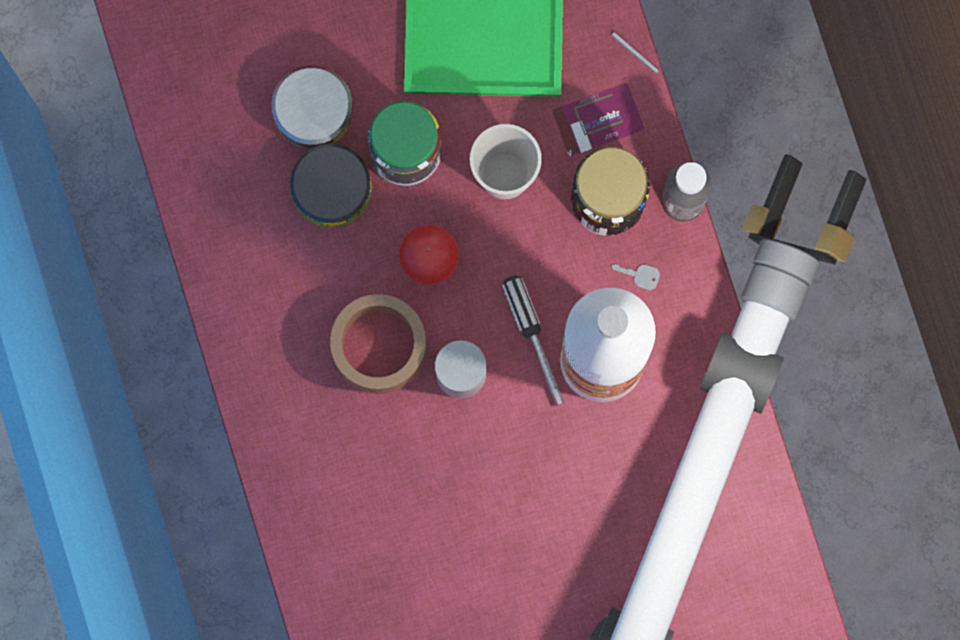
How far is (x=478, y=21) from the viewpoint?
362.6 cm

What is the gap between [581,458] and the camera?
356.6 cm

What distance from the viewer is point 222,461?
444.1 cm

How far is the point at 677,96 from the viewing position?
450.5 cm

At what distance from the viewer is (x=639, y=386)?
3.58 metres

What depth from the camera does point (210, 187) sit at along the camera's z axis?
11.828 feet

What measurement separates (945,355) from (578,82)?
35.70 inches

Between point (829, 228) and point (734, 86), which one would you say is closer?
point (829, 228)

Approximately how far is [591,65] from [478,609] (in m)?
0.59

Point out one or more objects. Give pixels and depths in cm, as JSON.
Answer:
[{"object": "cylinder", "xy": [460, 369], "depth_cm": 351.0}, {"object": "bottle", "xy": [606, 344], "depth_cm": 330.1}]

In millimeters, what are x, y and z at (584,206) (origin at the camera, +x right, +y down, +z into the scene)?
(108, -117, 3507)

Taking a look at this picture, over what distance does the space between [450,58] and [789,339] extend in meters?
1.00

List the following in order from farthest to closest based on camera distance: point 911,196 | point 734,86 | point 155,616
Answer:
point 734,86 → point 911,196 → point 155,616

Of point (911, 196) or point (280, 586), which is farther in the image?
point (911, 196)

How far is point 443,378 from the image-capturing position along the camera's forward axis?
3.51 meters

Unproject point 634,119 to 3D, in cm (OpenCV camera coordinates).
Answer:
(16.5, -21.4, 361.4)

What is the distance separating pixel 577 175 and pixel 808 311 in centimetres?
103.4

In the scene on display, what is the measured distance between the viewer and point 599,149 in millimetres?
3500
